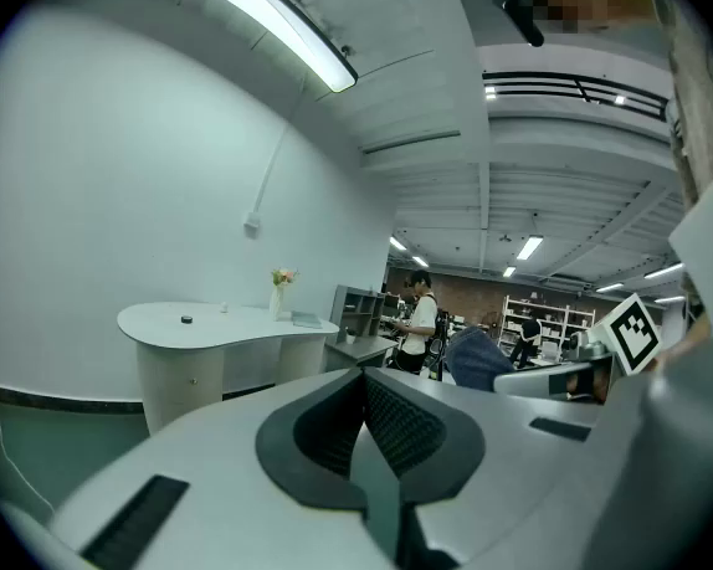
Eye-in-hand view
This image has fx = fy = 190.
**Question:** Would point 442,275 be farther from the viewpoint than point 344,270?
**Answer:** yep

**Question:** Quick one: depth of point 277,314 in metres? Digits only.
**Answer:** 1.03

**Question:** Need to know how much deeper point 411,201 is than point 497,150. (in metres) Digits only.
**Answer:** 1.81

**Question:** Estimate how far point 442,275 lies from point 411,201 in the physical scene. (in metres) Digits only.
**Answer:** 3.50

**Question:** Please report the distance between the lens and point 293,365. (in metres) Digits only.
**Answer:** 1.08

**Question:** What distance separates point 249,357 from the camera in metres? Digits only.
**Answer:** 1.23

